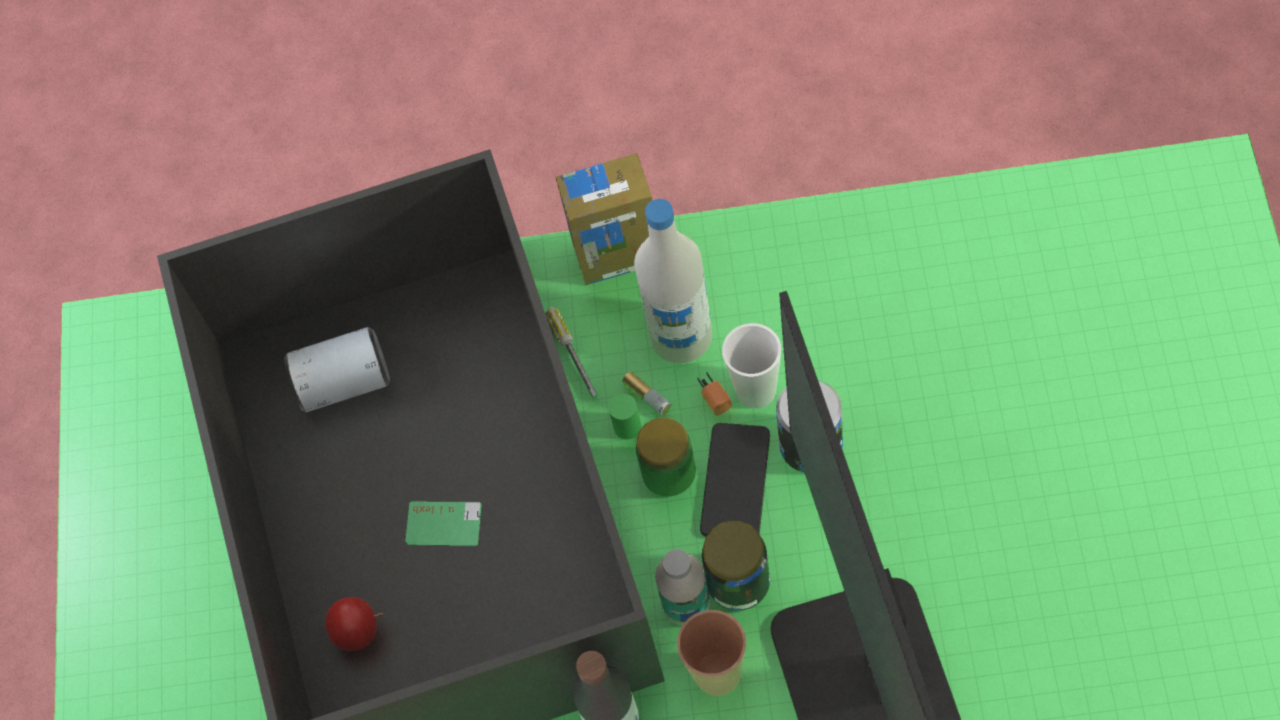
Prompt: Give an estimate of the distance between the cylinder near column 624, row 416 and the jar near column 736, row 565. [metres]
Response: 0.25 meters

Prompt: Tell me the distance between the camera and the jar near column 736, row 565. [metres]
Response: 2.26 meters

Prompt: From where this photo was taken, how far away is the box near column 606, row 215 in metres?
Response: 2.42 meters

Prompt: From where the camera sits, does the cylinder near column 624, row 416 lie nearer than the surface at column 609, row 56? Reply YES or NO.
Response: YES

